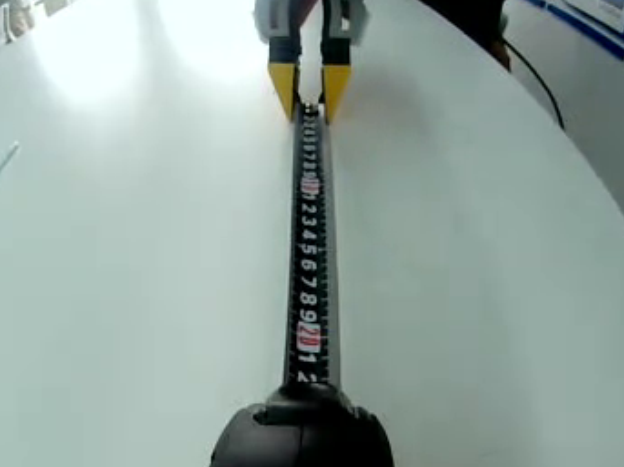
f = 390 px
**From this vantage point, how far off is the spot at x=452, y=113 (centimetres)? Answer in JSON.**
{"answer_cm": 33.6}

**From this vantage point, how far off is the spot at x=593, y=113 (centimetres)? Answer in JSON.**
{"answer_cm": 117.3}

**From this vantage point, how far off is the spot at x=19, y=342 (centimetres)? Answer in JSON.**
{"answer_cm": 16.8}

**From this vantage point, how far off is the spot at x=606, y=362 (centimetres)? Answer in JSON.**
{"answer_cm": 16.6}

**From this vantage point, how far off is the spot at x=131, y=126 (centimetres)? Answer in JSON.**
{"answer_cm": 31.5}

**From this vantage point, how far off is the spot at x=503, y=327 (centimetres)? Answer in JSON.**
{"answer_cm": 18.0}

